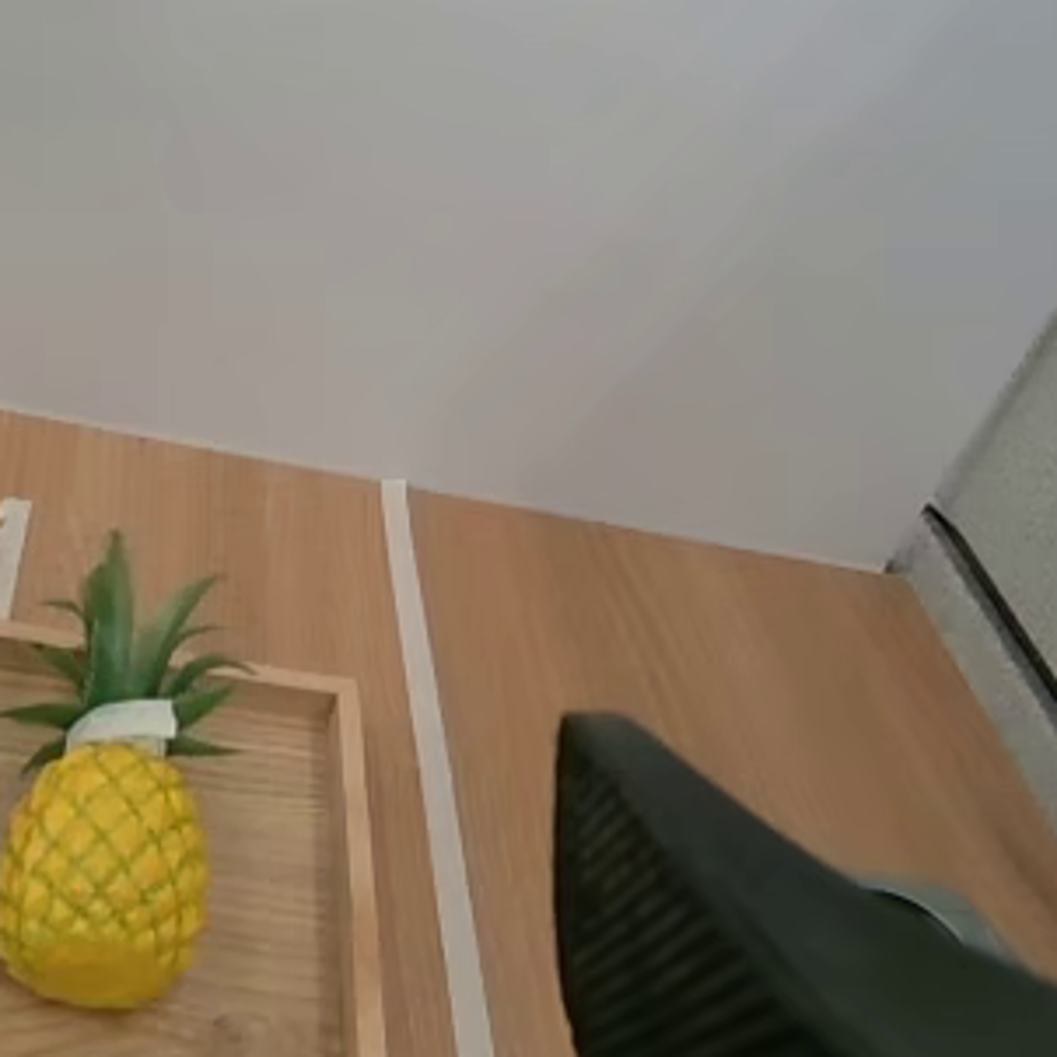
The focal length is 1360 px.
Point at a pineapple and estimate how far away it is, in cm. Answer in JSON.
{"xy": [103, 862], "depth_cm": 34.6}
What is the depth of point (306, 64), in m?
0.52
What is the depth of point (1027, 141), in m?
0.56
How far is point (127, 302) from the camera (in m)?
0.57
